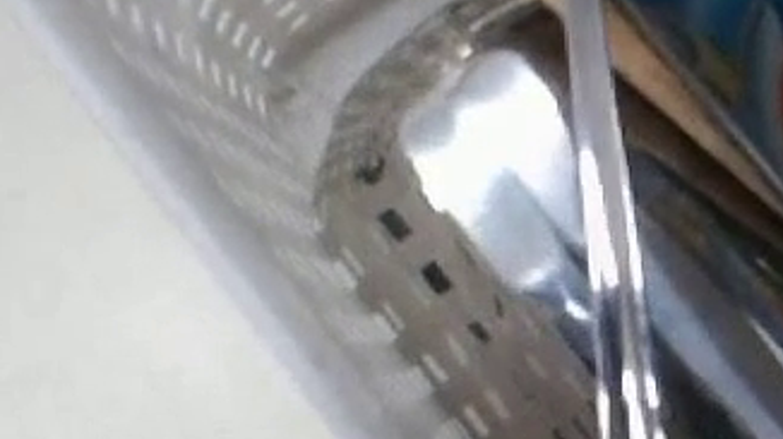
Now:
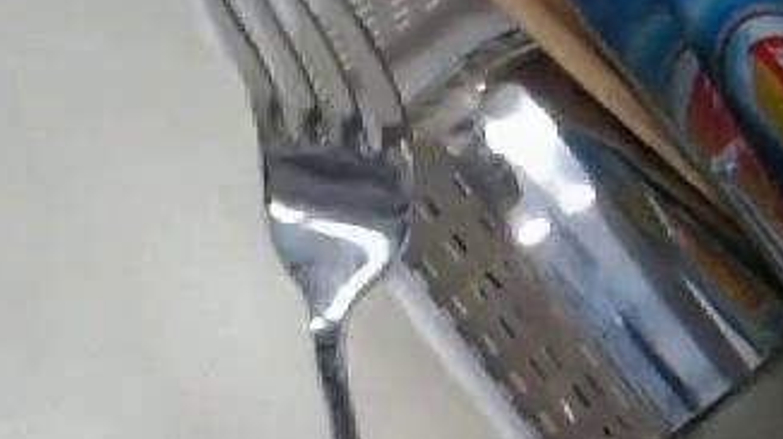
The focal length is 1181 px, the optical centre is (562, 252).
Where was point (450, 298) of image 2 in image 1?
[421, 357]
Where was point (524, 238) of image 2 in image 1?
[522, 275]
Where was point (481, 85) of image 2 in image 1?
[465, 50]
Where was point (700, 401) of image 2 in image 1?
out of view
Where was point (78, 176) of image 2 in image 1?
out of view
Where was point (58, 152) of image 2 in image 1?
out of view
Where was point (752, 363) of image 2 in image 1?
out of view
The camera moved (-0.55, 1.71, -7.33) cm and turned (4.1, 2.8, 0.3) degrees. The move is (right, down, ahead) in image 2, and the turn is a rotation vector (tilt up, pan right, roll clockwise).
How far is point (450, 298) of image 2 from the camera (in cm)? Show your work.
Match in image 1: (421, 357)
Lens distortion: small
Corrected for the turn = (421, 357) rotated by (-4.1, -2.8, -0.3) degrees = (361, 445)
Parallax in y = 445 − 298 = 147 px
Pixels from centre = 445 − 252 = 193 px
Depth = (focal length × move down − pixels from centre × move ahead) / parallax = (1181 × 1.71 − 193 × (-7.33)) / 147 = (2019.51 − (-1414.69)) / 147 = 3434.2 / 147 = 23.4 cm
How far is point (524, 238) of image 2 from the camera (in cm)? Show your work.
Match in image 1: (522, 275)
Lens distortion: small
Corrected for the turn = (522, 275) rotated by (-4.1, -2.8, -0.3) degrees = (464, 360)
Parallax in y = 360 − 238 = 122 px
Pixels from centre = 360 − 252 = 108 px
Depth = (focal length × move down − pixels from centre × move ahead) / parallax = (1181 × 1.71 − 108 × (-7.33)) / 122 = (2019.51 − (-791.64)) / 122 = 2811.15 / 122 = 23.0 cm
